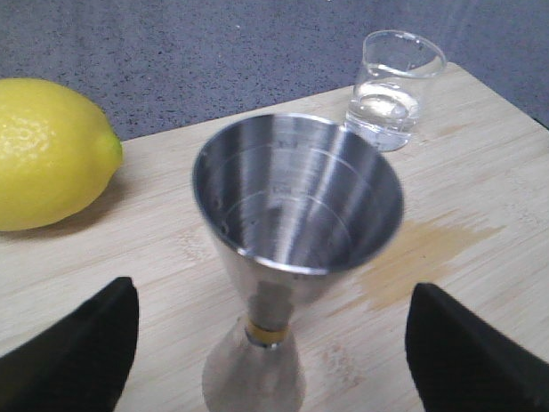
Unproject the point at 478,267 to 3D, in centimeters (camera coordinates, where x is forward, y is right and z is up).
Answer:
(23.4, 10.7, -3.2)

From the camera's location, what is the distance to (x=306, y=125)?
4.49 inches

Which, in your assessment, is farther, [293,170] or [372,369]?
[372,369]

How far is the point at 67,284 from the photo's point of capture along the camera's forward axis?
19.9 centimetres

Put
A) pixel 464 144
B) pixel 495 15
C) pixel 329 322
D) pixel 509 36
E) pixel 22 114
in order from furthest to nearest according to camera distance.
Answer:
1. pixel 495 15
2. pixel 509 36
3. pixel 464 144
4. pixel 329 322
5. pixel 22 114

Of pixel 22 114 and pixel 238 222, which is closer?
pixel 238 222

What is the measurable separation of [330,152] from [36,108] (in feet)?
0.429

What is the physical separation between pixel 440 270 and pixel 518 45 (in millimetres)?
342

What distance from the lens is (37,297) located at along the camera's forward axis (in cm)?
19.3

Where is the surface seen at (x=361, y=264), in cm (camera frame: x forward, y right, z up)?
(8.2, 1.6, -1.1)

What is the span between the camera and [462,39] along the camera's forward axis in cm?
44.7

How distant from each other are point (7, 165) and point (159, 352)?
0.095 metres

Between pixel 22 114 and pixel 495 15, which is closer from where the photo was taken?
pixel 22 114

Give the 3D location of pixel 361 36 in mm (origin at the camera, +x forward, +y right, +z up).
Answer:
(427, 86, 168)

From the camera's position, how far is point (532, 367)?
0.079 m

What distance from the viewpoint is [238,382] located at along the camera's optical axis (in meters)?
0.159

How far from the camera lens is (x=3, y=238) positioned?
0.688ft

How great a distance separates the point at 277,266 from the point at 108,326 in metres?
0.040

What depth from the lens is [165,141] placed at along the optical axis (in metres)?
0.268

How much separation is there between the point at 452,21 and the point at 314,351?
0.424 metres

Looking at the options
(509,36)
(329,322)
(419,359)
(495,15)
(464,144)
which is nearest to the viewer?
(419,359)

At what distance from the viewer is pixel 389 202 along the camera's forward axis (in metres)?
0.100

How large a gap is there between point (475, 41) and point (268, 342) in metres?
0.427
